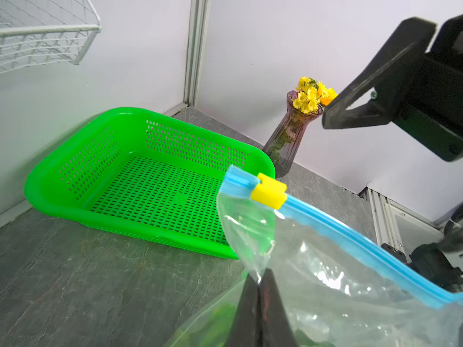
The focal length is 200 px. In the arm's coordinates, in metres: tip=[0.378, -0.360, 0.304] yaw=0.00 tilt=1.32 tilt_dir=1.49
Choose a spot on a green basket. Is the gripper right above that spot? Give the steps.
Green basket: at (89, 162)
Spot straight below the gripper: below the image
Error right in the image ≈ -0.253 m
Error up in the image ≈ 0.237 m
Image right, in the arm's axes = (cos(yaw), sin(yaw)) = (cos(0.00), sin(0.00)) = (1.000, 0.000)
Image up, in the arm's axes = (-sin(yaw), cos(yaw)) = (0.000, 1.000)
Move = error right × image right + error up × image up = -0.253 × (1.000, 0.000) + 0.237 × (0.000, 1.000) = (-0.253, 0.237) m
Goal = tip + move = (0.378, -0.360) + (-0.253, 0.237) = (0.125, -0.123) m
Distance to move = √((-0.253)² + 0.237²) = 0.347 m
Lined up (within 0.02 m)? 0.347 ≥ 0.02, so no
